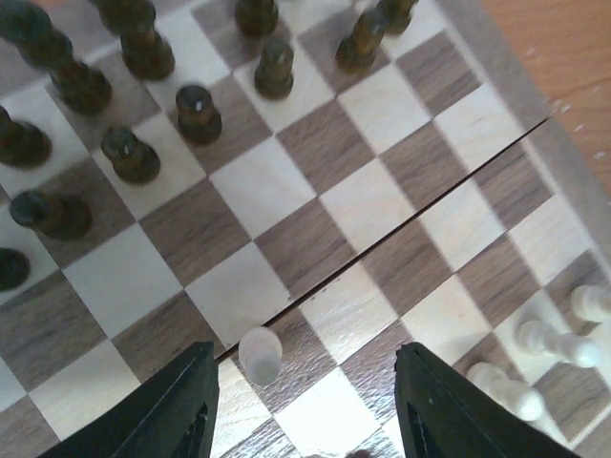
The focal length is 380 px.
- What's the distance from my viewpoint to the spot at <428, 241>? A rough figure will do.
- It's 6 in away.
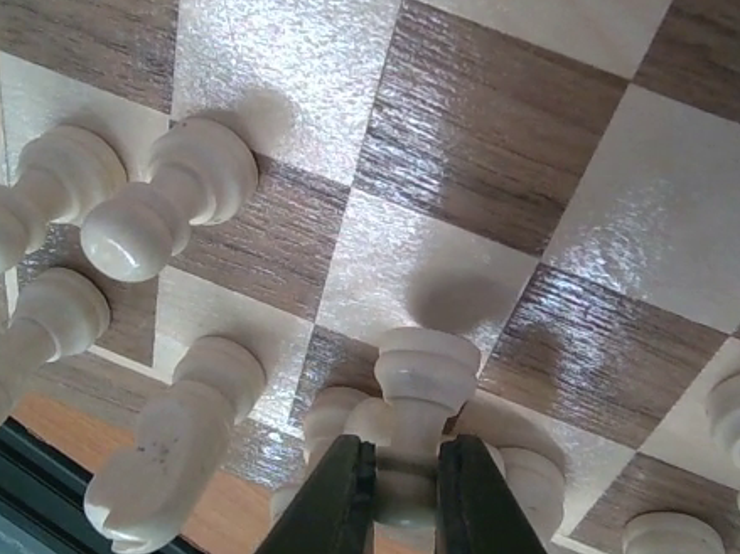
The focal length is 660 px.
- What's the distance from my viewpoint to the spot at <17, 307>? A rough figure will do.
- It's 5 in away.
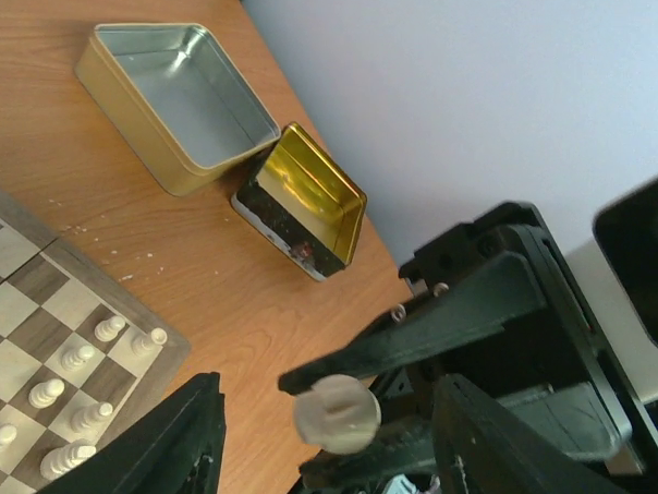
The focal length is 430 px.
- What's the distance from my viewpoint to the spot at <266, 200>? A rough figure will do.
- It's 20 in away.
